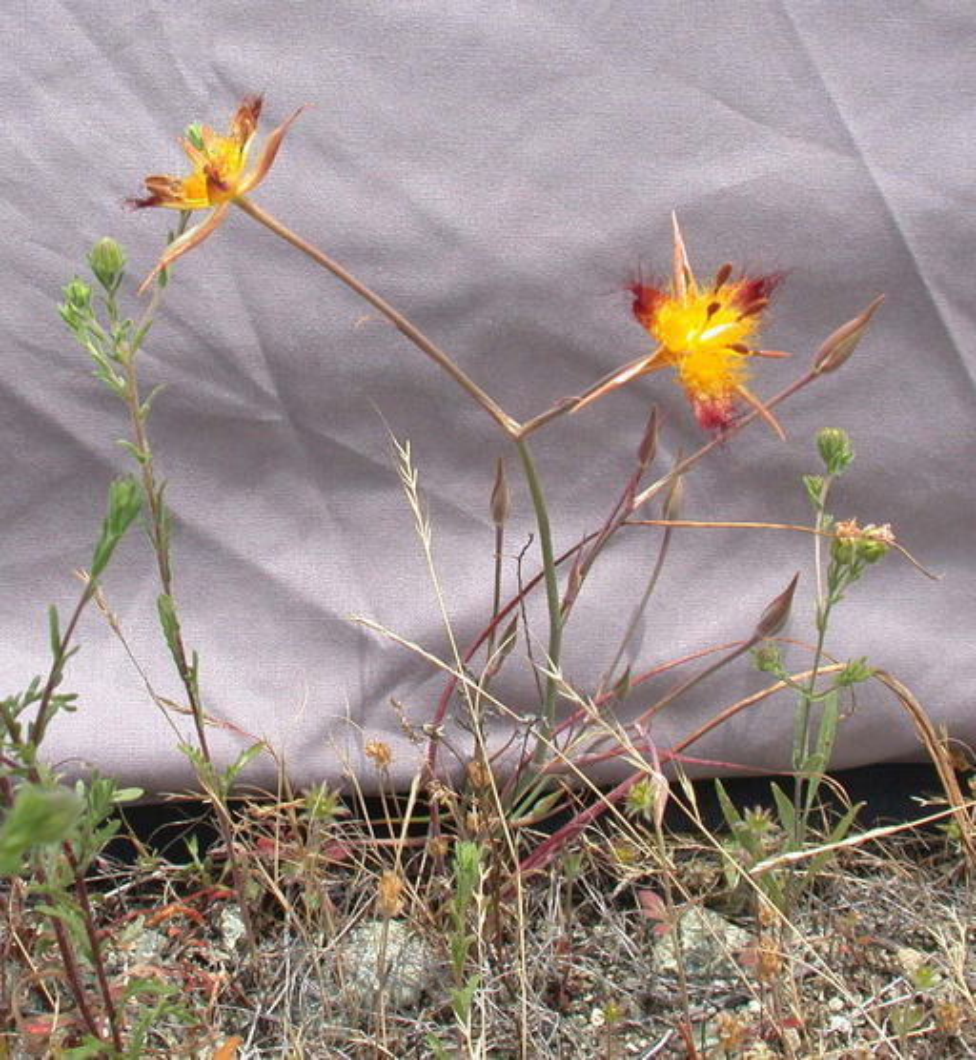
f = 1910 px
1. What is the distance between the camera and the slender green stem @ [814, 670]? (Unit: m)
0.424 metres
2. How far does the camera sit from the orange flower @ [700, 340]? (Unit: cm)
36.7 centimetres
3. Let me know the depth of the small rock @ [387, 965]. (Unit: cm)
43.5 centimetres
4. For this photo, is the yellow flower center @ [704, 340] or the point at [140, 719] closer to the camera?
the yellow flower center @ [704, 340]
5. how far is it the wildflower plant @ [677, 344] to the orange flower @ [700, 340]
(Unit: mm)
4 millimetres
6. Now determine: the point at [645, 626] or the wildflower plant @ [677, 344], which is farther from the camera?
the point at [645, 626]
